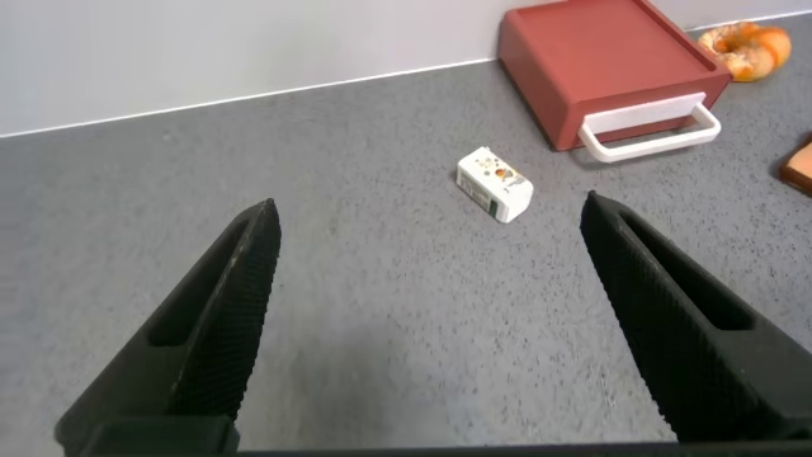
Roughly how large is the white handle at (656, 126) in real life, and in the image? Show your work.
Physical size ≈ 15.5 cm
Opposite edges: (582, 141), (713, 115)
Apparent size = √((713 − 582)² + (141 − 115)²) = 134 px
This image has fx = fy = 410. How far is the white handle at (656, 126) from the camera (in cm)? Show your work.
Distance from the camera = focal length × physical size ÷ apparent size = 410 × 15.5 ÷ 134 = 47.4 cm
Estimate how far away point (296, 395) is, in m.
0.365
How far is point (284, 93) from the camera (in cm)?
62.8
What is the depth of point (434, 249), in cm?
44.5
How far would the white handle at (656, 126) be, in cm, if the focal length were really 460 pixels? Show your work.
Distance from the camera = focal length × physical size ÷ apparent size = 460 × 15.5 ÷ 134 = 53.2 cm
